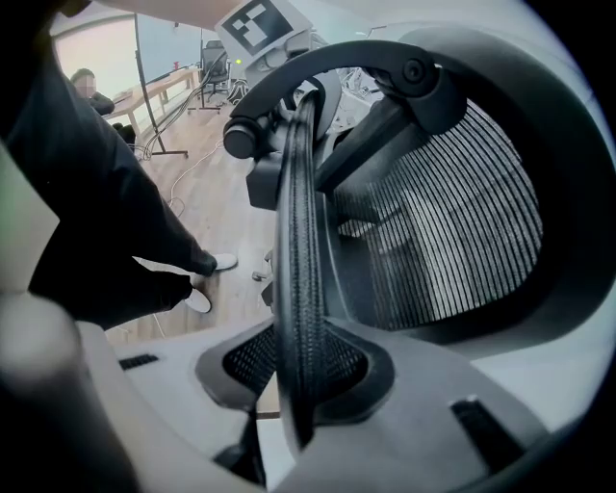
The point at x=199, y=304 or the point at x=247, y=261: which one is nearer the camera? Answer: The point at x=199, y=304.
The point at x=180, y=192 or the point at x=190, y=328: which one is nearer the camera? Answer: The point at x=190, y=328.
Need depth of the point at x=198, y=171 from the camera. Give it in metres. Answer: About 1.183 meters.
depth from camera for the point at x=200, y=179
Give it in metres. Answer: About 1.160 meters.
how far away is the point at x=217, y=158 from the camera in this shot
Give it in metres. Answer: About 1.297 meters.
